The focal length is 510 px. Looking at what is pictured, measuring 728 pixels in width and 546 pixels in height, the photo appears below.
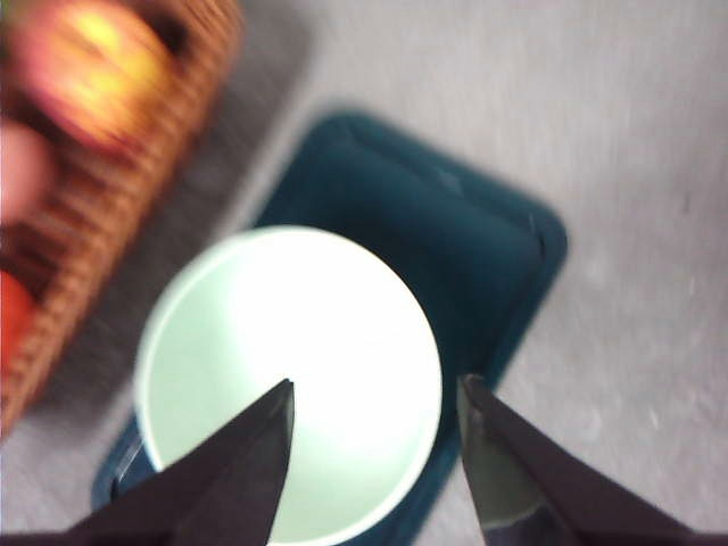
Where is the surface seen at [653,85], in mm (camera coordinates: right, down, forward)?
(155, -103, 287)

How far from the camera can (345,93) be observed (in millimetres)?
307

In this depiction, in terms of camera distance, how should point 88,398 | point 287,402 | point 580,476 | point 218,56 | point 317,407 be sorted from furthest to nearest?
point 88,398, point 317,407, point 218,56, point 287,402, point 580,476

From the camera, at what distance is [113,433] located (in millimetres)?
288

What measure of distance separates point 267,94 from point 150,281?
13.1cm

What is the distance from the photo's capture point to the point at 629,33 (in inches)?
11.52

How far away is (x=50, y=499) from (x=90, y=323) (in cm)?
9.9

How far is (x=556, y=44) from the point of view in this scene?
297mm

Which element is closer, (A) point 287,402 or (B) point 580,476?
(B) point 580,476

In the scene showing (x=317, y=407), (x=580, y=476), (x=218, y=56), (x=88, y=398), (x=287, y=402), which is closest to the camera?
(x=580, y=476)

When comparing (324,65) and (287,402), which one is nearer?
(287,402)

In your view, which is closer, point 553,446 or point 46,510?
point 553,446

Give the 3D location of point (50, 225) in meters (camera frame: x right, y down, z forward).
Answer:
(-0.189, -0.027, 0.302)

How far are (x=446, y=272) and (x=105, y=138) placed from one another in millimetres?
187

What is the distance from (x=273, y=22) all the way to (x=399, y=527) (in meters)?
0.30

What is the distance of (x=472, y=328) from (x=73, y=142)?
0.853 ft

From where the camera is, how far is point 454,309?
10.85 inches

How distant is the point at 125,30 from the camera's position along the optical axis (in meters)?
0.24

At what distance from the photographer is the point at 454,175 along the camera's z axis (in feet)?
0.94

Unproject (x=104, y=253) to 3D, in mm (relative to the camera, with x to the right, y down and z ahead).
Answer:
(-127, -9, 243)

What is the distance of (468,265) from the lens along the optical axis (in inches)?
10.97

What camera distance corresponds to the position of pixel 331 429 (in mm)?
264

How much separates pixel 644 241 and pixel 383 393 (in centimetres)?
15.9
